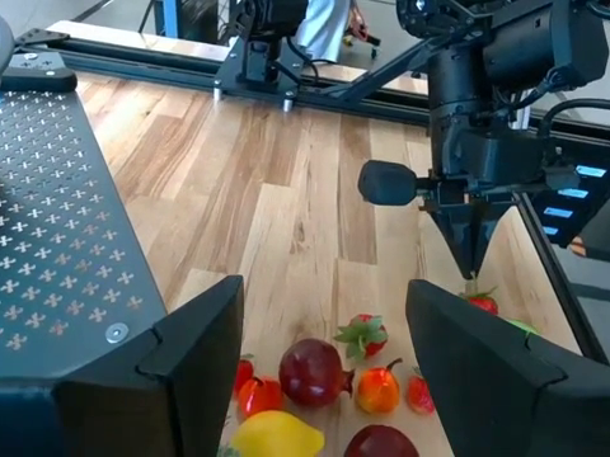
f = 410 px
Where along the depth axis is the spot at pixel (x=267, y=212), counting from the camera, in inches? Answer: approx. 18.3 in
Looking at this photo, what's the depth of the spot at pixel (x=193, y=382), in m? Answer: approx. 0.065 m
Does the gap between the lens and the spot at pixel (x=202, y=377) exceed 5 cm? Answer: yes
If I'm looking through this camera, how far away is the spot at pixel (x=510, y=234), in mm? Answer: approx. 501 mm
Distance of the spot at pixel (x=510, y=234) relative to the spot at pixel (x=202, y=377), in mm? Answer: approx. 506 mm
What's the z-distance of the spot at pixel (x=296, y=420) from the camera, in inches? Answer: approx. 10.5 in
